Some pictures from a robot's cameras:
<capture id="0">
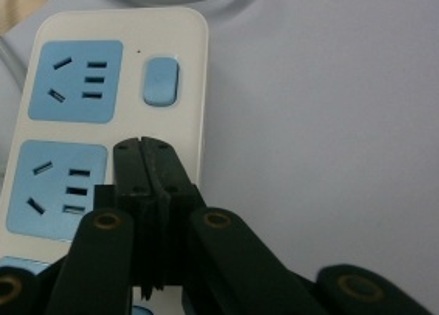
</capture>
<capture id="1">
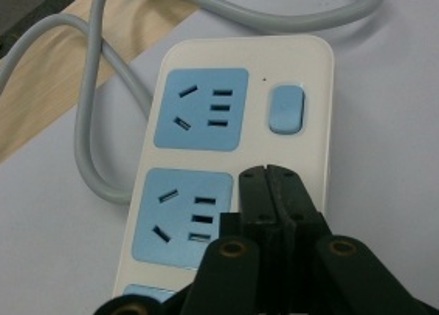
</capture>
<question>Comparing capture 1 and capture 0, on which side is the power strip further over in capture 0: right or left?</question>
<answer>left</answer>
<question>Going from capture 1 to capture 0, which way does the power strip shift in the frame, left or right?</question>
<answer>left</answer>
